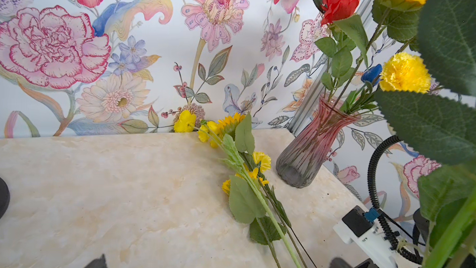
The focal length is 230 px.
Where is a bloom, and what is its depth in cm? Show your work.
Pixel: (49, 47)
Opposite edges: (51, 87), (53, 7)
Size in pixels = √((53 − 51)² + (87 − 7)²) = 80 px
True size ≈ 12.4 cm
Depth = focal length × true size ÷ size in pixels = 230 × 12.4 ÷ 80 = 35.6 cm
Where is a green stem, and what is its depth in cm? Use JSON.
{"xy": [272, 248], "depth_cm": 39.1}
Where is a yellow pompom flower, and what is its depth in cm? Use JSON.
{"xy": [405, 75], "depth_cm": 33.0}
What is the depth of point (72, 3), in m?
0.345
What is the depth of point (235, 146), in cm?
48.4
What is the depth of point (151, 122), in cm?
55.3
